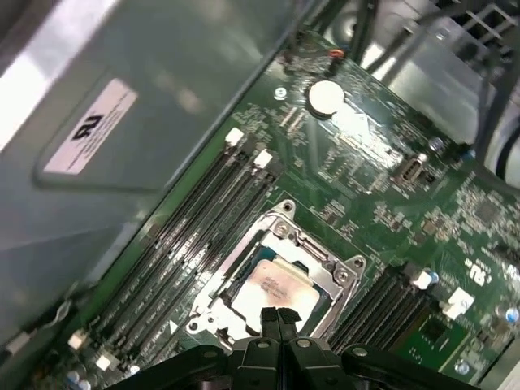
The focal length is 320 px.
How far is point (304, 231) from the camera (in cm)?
19.6
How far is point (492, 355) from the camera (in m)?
0.201
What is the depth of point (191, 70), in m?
0.117
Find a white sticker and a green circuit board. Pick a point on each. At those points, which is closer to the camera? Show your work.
White sticker: at (110, 106), depth ≈ 8.9 cm
Green circuit board: at (441, 221), depth ≈ 19.9 cm
Comparison: 8.9 < 19.9
Answer: white sticker
